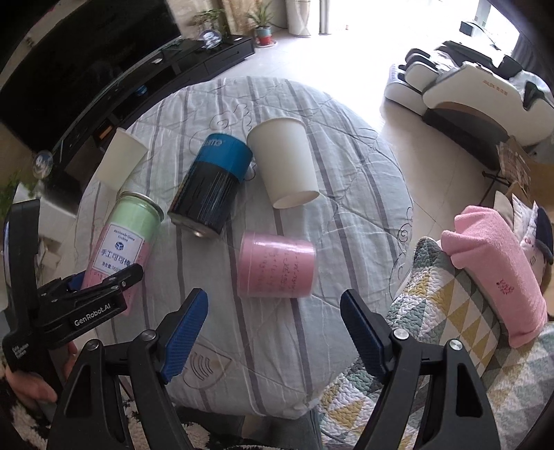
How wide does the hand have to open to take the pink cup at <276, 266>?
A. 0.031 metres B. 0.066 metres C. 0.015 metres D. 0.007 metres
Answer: B
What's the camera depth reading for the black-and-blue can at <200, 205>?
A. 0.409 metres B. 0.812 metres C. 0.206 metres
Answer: C
